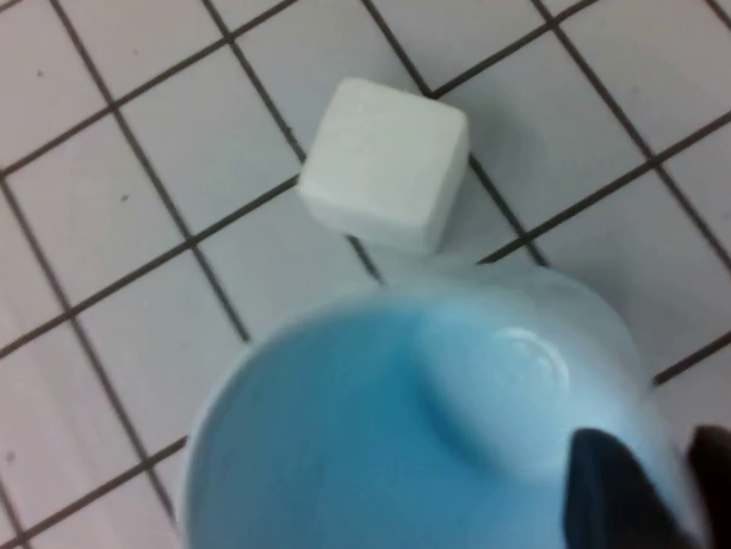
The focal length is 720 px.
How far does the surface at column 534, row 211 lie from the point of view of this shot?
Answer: roughly 19 centimetres
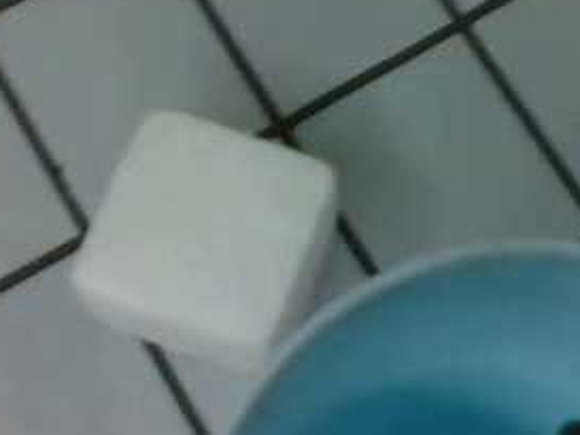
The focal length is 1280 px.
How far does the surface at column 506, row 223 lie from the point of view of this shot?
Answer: roughly 22 centimetres
